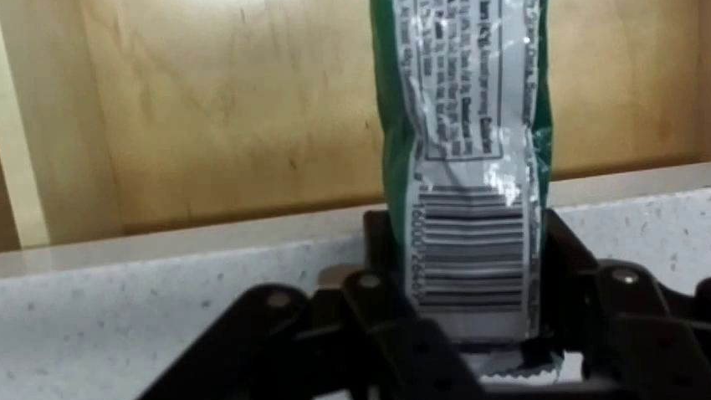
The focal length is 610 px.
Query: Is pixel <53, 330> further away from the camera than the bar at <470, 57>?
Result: Yep.
